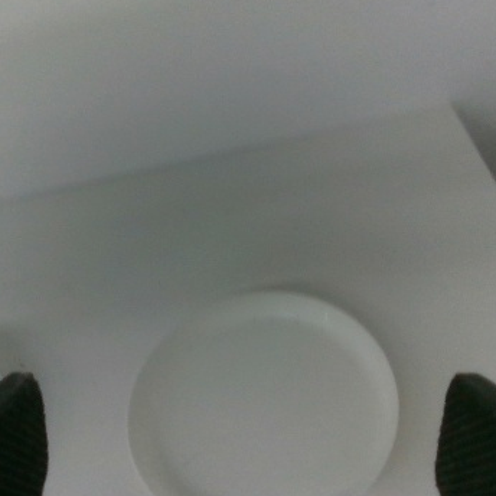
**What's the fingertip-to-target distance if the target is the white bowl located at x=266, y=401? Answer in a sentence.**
The distance from the fingertips to the white bowl located at x=266, y=401 is 35 cm.

